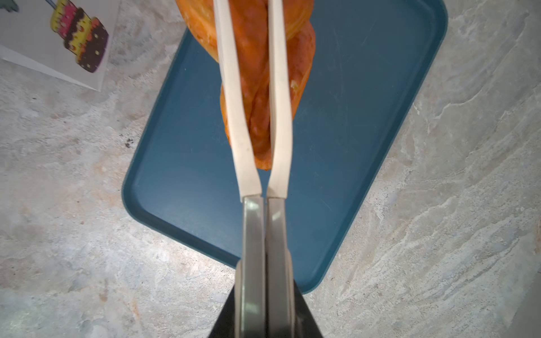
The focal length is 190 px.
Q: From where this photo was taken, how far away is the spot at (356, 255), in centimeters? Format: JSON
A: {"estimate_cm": 25.9}
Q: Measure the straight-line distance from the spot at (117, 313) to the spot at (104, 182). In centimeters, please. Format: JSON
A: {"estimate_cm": 16.3}
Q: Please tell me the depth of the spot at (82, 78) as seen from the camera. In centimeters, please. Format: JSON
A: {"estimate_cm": 20.0}
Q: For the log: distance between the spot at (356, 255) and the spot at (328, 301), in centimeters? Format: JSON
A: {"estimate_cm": 7.1}
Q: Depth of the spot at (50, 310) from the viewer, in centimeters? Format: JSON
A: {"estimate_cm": 24.5}
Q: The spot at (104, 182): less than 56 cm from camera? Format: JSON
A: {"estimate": true}
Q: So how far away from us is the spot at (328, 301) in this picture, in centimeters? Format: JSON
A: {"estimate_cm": 26.3}
